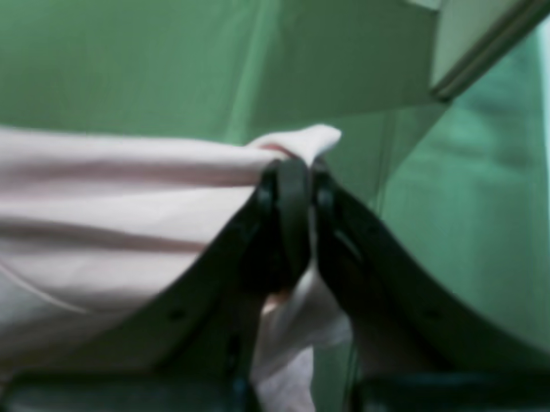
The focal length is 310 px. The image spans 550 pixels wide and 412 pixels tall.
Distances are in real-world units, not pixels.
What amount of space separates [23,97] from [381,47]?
1.008 ft

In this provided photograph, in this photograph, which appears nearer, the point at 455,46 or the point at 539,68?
the point at 455,46

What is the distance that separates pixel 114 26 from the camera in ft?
0.898

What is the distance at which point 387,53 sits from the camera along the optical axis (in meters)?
0.304

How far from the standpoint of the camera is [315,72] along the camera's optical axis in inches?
11.34

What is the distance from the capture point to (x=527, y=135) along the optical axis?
11.65 inches

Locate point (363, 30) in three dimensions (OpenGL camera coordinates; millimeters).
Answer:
(90, 177, -308)

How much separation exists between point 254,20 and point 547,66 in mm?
335

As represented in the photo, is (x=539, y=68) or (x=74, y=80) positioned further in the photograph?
(x=539, y=68)

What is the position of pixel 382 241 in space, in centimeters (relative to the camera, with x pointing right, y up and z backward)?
(2.7, -0.9, -7.6)

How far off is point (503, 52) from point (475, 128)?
8.4 centimetres

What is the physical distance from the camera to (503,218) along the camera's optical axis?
266 millimetres

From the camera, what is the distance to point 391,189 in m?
0.267

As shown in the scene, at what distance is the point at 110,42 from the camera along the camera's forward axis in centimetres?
27.0

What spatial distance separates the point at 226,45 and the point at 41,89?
146mm

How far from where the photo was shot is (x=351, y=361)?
0.221 m

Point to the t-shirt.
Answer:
[83,201]
